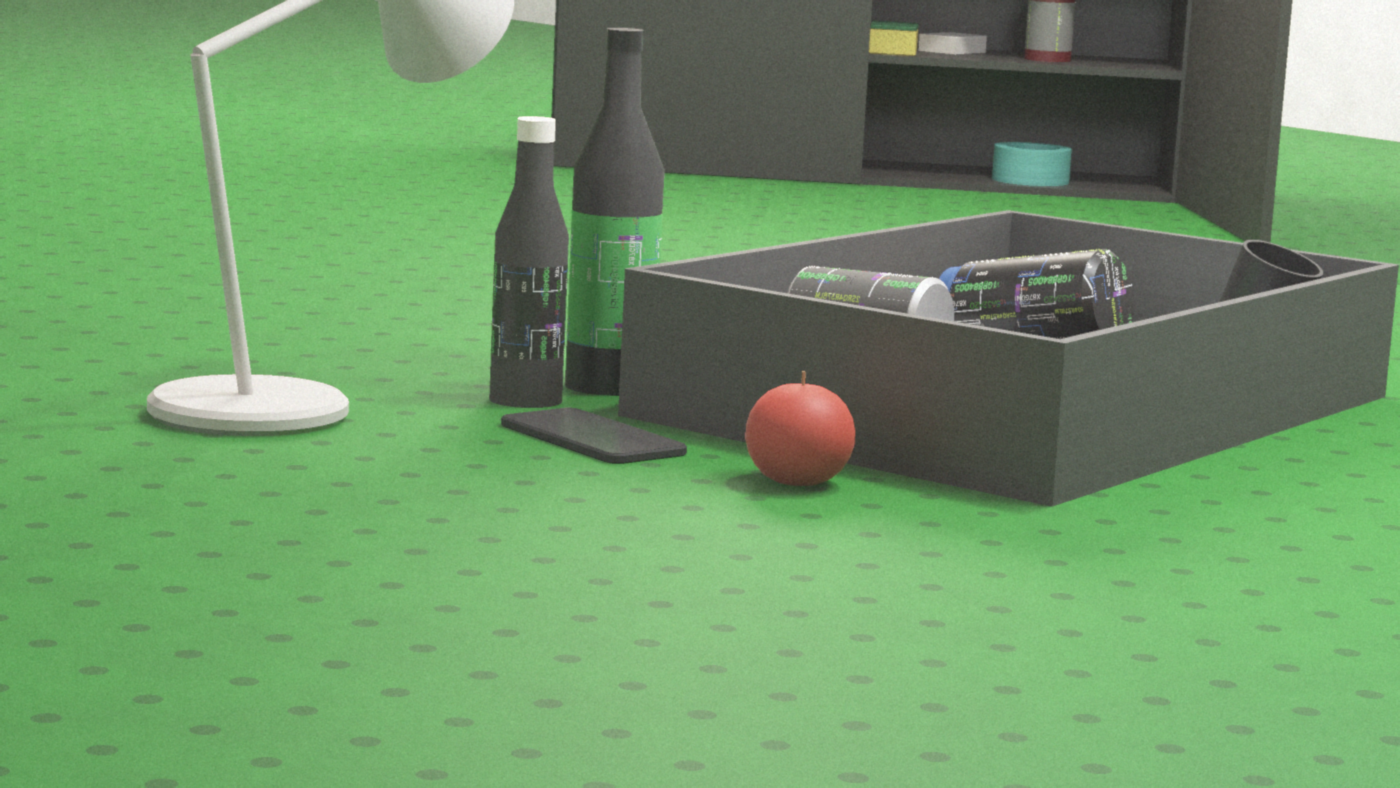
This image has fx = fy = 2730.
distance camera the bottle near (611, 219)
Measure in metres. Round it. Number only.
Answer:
2.2
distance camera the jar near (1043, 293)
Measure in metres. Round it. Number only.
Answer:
2.1
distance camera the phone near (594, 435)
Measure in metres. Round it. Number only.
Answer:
2.1
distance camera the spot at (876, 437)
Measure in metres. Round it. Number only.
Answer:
2.1
